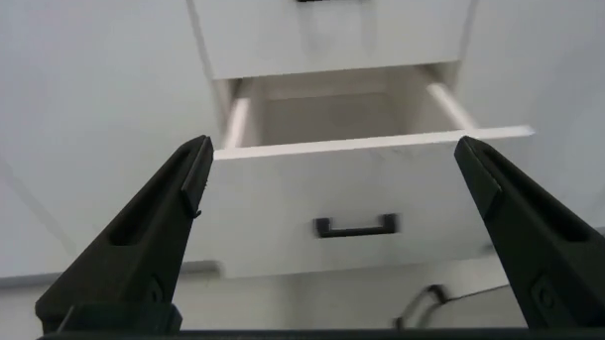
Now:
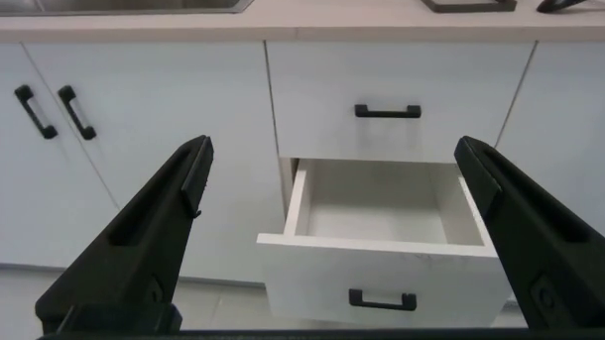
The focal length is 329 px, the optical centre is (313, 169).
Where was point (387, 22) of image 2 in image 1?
out of view
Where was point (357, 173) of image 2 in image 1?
[313, 113]
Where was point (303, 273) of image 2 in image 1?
[249, 199]
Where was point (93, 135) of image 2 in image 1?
out of view
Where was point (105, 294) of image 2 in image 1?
on the gripper
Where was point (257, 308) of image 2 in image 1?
[216, 290]
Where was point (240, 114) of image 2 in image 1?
[147, 15]
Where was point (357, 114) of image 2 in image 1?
out of view
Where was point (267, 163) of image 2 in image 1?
[195, 86]
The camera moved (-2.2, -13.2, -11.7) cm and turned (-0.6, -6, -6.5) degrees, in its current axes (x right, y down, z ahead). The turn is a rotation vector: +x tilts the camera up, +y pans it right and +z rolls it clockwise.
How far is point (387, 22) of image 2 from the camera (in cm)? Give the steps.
Same point in image 1: out of view, so can't triangulate
Depth by eye ~ 45.1 cm
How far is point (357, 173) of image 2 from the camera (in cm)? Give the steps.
Same point in image 1: (313, 113)
Lens distortion: small
Corrected for the turn = (313, 113) rotated by (0.6, 6, 6.5) degrees = (354, 111)
Parallax in y = 111 - 173 = -62 px
Pixels from centre = 111 - 169 = -58 px
Depth = (focal length * move down - pixels from centre * move ahead) / parallax = (329 * (-13.2) - (-58) * (-11.7)) / (-62) = (-4342.8 - 678.6) / (-62) = -5021.4 / (-62) = 81.0 cm
